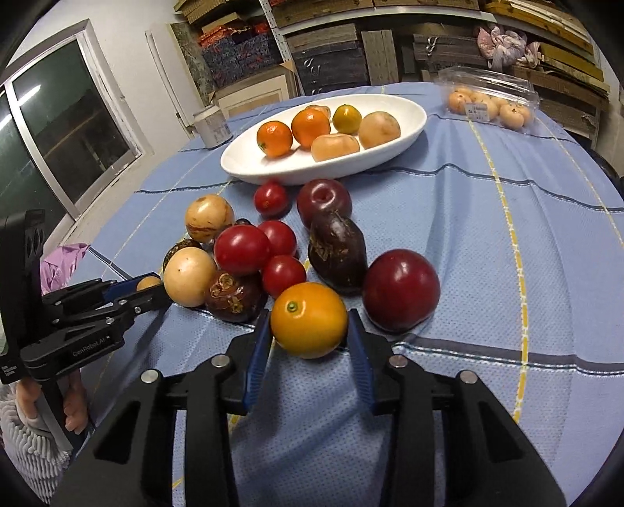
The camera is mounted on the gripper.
Which is nearer to the camera, would you say: pixel [461, 139] or the dark red plum near [402, 289]? (Use none if it's out of view.)
The dark red plum near [402, 289] is in front.
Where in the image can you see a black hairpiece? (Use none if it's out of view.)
none
the depth at pixel [198, 81]?
Roughly 119 cm.
Distance of the orange near [309, 320] from the lens? (Use none if it's out of view.)
Around 10 cm.
